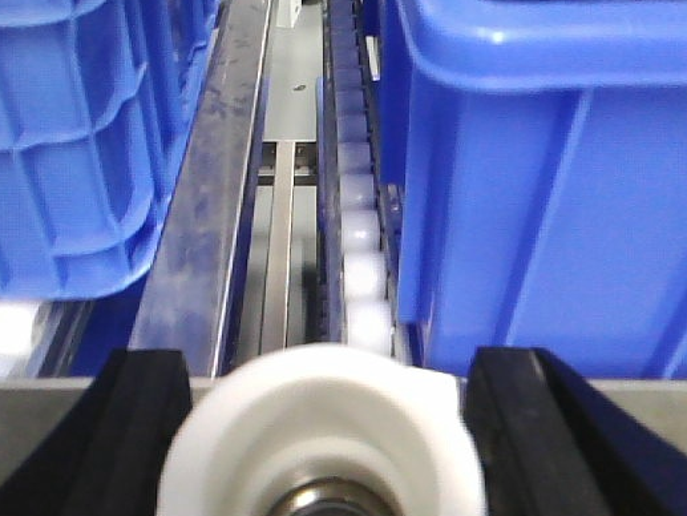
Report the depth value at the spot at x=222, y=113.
The depth is 41.9 cm.
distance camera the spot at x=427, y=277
It's 26.4 cm away.
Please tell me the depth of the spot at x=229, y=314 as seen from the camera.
Somewhere near 30.6 cm.
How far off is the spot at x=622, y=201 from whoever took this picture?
21.9 cm.
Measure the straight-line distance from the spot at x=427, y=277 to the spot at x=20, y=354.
Around 19.5 cm, point to point.
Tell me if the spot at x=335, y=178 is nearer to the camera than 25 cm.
No
